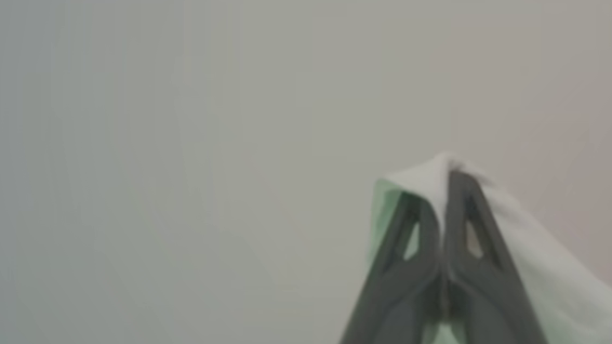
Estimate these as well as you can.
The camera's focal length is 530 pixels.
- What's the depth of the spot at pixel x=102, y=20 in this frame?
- 30.9 cm or so.
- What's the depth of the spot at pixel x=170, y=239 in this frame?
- 26.3 cm or so.
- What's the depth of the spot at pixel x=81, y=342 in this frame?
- 25.6 cm or so.
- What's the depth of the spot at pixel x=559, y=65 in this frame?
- 30.1 cm or so.
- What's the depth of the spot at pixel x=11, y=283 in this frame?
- 26.3 cm or so.
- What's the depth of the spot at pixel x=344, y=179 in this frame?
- 27.5 cm or so.
